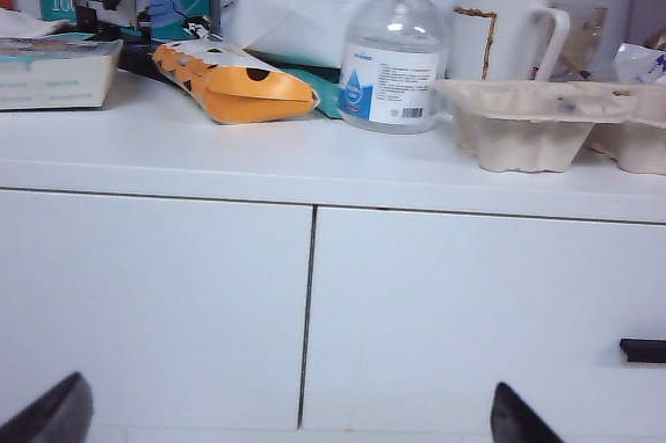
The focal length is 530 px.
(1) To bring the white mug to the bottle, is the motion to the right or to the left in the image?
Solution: left
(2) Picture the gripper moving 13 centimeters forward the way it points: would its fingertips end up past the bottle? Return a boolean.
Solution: false
